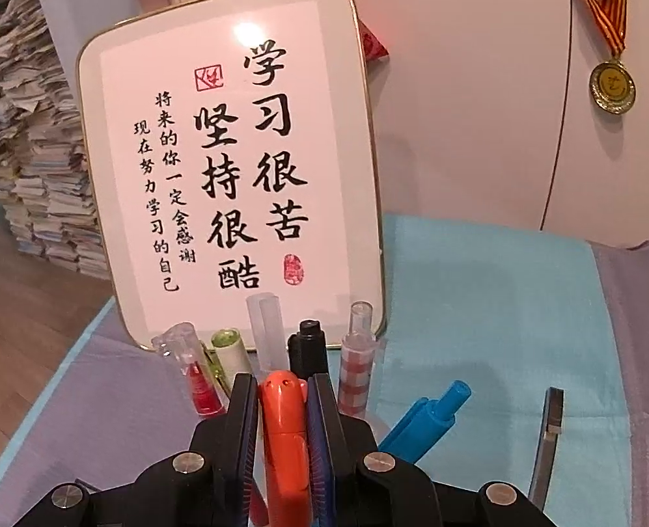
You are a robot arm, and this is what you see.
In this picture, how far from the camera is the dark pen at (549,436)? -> Around 20.0 centimetres
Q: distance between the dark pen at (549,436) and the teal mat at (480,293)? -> Around 12.5 centimetres
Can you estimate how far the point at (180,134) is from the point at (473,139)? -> Around 40.0 centimetres
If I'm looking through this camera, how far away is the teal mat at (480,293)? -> Around 29.5 centimetres
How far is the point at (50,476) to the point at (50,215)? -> Around 113.4 centimetres
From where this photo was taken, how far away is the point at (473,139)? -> Around 49.4 centimetres
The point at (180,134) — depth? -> Around 23.2 centimetres
